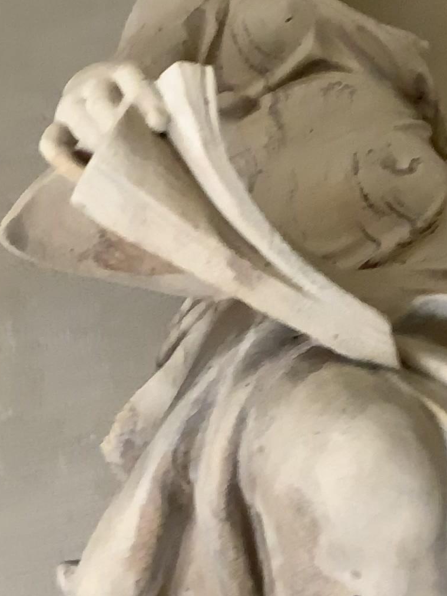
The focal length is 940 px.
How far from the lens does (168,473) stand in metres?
1.37

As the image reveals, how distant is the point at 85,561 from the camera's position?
1.39m

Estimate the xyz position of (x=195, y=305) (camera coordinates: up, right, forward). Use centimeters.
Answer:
(-1, -5, 172)

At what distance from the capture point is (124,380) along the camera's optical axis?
2.39 meters

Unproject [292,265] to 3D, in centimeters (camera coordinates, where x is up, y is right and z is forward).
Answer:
(4, 9, 127)

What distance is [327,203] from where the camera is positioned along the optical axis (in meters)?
1.90

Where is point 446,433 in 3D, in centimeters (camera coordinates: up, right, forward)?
(-17, 28, 119)

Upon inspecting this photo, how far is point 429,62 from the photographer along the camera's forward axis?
3070 millimetres

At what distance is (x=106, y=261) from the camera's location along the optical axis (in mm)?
1486

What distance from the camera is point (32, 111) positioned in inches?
104

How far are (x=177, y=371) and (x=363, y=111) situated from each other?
2.50 ft

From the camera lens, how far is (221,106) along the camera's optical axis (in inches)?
85.3

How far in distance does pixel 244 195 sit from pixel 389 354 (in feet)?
0.94

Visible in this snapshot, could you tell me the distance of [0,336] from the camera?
230 cm
